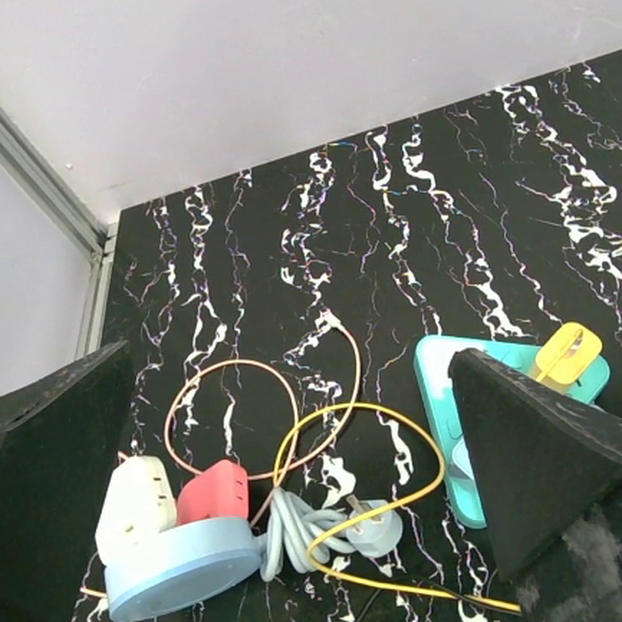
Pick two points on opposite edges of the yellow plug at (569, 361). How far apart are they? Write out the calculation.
True size ≈ 2.7 cm
Opposite edges: (548, 342), (582, 372)
Size in the image = sqrt((582 - 548)^2 + (372 - 342)^2) = 45 px
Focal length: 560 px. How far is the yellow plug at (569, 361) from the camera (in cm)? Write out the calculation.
Depth = focal length * true size / size in the image = 560 * 2.7 / 45 = 33.6 cm
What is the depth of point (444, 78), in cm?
64.2
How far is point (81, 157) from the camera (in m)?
0.67
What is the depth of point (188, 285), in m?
0.62
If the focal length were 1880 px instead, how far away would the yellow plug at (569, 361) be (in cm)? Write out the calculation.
Depth = focal length * true size / size in the image = 1880 * 2.7 / 45 = 112.8 cm
